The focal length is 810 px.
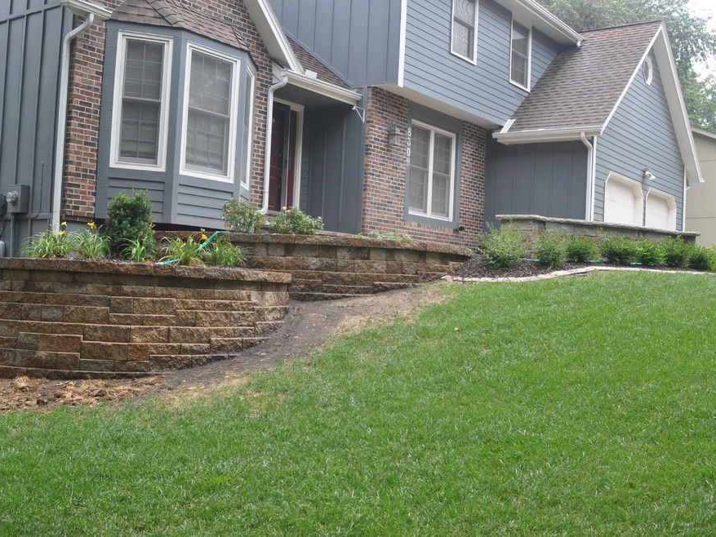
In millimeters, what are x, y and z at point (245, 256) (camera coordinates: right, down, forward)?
(-1365, -143, 9816)

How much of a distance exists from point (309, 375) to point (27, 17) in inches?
272

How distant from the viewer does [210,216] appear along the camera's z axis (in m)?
11.2

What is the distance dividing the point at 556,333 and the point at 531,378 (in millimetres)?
1150

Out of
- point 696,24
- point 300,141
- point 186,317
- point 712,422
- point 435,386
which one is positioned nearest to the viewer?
point 712,422

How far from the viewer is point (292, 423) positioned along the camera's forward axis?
6060 millimetres

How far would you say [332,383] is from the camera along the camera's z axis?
6860mm

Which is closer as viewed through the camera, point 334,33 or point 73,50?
point 73,50

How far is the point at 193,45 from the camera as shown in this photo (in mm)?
10732

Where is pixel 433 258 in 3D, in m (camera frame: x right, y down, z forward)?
(0.97, -0.13, 10.47)

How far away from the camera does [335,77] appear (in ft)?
47.3

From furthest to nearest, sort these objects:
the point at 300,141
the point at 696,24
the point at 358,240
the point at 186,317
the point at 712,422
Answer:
1. the point at 696,24
2. the point at 300,141
3. the point at 358,240
4. the point at 186,317
5. the point at 712,422

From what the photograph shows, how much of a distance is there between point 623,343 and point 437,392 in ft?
6.15

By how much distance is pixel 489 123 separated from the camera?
16.9 meters

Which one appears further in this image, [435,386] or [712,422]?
[435,386]

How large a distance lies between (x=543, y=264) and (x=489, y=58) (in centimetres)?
692

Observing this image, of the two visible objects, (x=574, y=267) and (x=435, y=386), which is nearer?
(x=435, y=386)

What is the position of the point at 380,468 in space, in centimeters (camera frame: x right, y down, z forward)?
(14, 129, 525)

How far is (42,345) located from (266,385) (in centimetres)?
221

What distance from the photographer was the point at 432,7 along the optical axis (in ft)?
47.9

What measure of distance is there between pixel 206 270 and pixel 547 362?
340 cm

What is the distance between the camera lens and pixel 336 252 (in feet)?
32.1

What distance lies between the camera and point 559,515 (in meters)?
4.61
